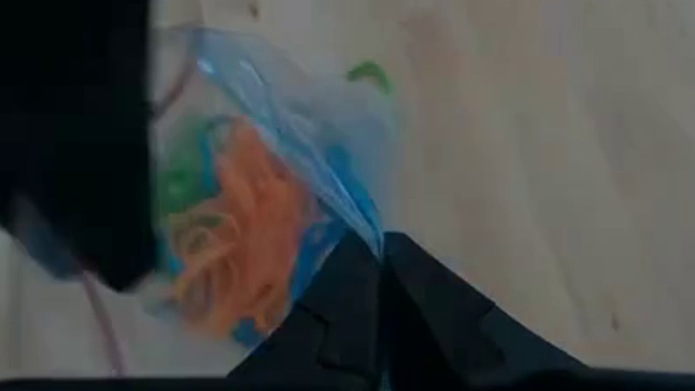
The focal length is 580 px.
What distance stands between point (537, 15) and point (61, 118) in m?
0.32

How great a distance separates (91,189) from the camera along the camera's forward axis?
4.24 inches

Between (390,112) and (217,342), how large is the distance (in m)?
0.17

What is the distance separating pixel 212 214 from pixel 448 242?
128 millimetres

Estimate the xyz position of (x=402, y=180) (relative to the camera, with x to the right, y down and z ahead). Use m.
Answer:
(0.031, -0.009, 0.333)

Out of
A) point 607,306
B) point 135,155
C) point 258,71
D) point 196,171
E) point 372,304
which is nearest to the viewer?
point 372,304

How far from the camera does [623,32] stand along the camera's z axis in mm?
336

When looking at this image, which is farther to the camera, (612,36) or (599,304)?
(612,36)

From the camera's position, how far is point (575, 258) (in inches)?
11.96

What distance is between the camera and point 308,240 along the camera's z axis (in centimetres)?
30.8

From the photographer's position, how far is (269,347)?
2.51 inches

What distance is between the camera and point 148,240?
0.12 metres

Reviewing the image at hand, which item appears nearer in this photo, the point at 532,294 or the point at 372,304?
the point at 372,304

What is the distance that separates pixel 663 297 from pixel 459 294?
0.26 m

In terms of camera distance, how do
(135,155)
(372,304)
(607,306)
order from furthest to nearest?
(607,306)
(135,155)
(372,304)

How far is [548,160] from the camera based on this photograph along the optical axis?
322 mm

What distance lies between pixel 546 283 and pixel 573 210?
0.136 ft

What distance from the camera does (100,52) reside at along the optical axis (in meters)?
0.10

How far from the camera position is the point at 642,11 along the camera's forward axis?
0.34 metres

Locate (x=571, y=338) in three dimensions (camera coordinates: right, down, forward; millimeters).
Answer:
(109, 69, 293)

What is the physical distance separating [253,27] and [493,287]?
227 millimetres

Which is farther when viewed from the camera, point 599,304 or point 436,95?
point 436,95

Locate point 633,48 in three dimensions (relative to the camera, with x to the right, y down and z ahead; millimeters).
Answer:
(163, -84, 332)
